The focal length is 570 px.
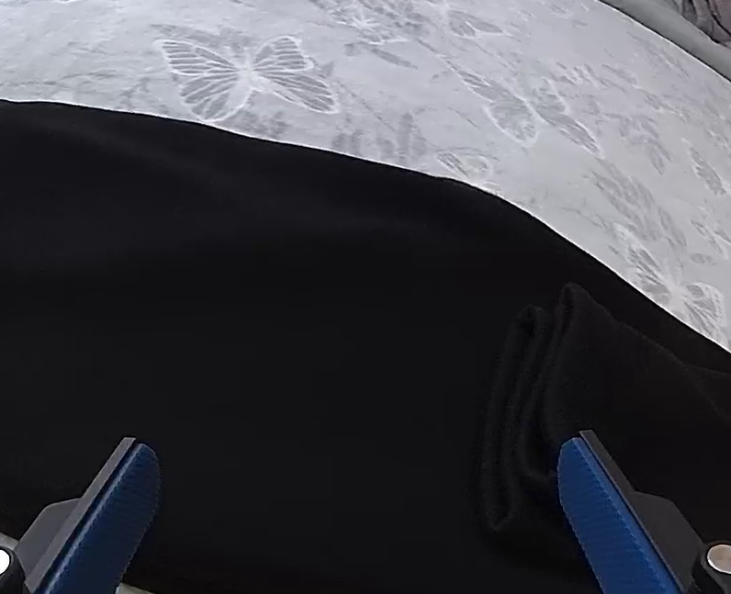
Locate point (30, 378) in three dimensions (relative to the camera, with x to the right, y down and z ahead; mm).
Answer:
(-119, 29, 176)

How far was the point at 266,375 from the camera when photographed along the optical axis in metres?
0.215

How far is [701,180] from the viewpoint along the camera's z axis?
544 millimetres

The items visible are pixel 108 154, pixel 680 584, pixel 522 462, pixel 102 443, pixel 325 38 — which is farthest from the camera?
pixel 325 38

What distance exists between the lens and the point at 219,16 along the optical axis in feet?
1.360

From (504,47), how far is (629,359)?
438 millimetres

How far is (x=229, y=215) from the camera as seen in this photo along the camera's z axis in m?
0.255

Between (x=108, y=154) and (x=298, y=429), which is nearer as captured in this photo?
(x=298, y=429)

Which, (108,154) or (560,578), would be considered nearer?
(560,578)

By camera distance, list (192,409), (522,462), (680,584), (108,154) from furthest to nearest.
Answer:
(108,154) → (522,462) → (192,409) → (680,584)

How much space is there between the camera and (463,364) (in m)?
0.249

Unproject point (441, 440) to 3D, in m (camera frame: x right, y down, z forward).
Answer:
(0.031, 0.058, 0.223)

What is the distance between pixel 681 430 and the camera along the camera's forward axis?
255mm

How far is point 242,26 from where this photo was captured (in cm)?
41.5

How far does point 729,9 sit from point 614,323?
1.332 m

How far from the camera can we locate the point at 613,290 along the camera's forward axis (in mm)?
308

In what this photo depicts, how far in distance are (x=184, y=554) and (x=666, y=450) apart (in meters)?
0.225

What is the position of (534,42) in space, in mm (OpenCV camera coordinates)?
(207, -309, 623)

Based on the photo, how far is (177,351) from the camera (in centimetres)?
20.7

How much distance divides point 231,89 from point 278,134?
0.182ft

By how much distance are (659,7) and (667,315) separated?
110.6cm

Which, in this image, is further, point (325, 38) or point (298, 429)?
point (325, 38)

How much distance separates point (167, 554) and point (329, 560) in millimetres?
55
